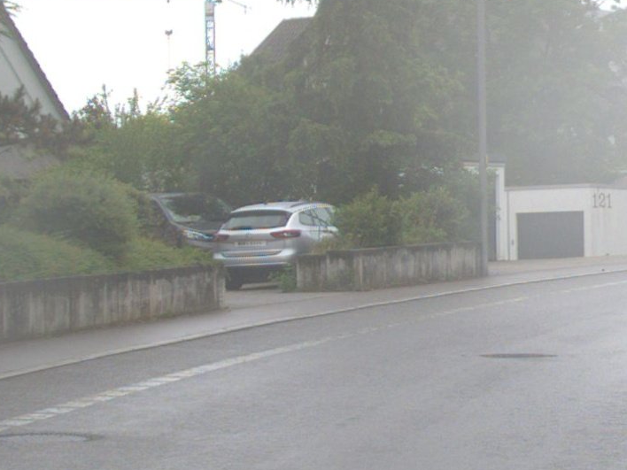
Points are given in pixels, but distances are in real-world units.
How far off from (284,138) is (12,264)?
2571 cm

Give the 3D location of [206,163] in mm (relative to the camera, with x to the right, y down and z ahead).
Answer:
(-2165, -1456, 62037)

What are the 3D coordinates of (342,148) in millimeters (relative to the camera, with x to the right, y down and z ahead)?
(541, -1631, 57509)

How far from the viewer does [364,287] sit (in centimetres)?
4983

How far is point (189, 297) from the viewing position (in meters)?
39.9

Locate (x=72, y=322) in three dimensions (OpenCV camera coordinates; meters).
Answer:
(-2.76, 1.00, 35.01)

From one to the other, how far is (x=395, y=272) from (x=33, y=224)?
15584 mm

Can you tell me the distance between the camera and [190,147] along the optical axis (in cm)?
6223

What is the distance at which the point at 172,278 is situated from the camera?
39009 mm

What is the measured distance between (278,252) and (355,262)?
3040 millimetres

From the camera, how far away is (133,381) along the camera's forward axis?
28.5m

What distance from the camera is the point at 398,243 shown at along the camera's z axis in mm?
51653

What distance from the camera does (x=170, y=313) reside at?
3897cm

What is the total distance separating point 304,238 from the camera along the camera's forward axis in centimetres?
5255

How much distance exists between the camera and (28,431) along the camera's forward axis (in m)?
22.7
